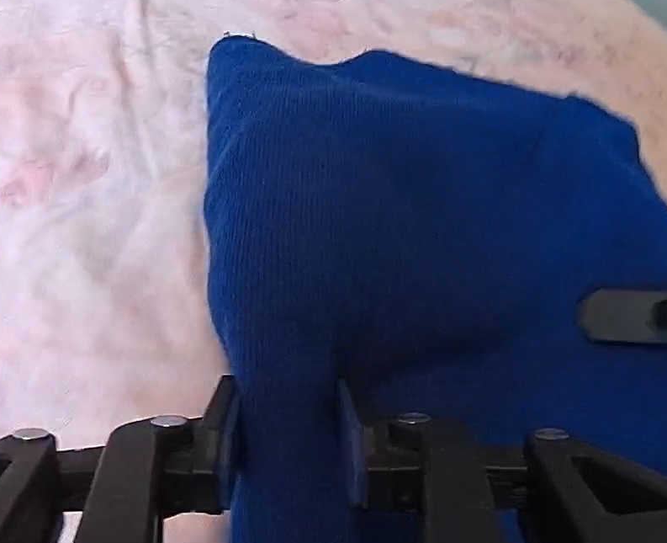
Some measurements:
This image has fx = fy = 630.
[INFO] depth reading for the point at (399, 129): 8.9 inches.
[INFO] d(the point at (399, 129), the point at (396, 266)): 2.7 inches.
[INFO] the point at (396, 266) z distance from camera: 7.1 inches.
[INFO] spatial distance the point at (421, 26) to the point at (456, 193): 9.4 inches.
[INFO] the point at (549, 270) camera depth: 8.3 inches.
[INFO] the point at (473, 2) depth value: 18.4 inches.
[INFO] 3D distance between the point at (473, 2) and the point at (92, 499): 19.1 inches.
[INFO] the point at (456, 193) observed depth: 8.5 inches.
